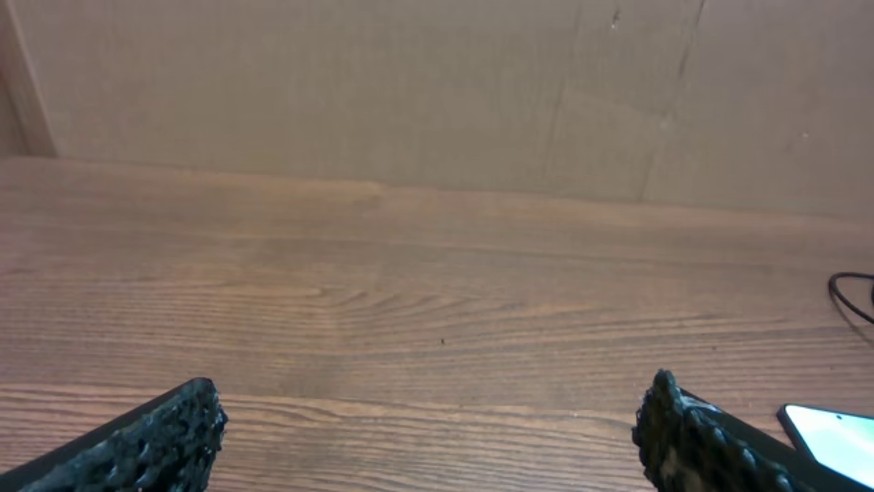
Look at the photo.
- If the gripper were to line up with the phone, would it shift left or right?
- right
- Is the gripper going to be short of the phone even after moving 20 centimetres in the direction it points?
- no
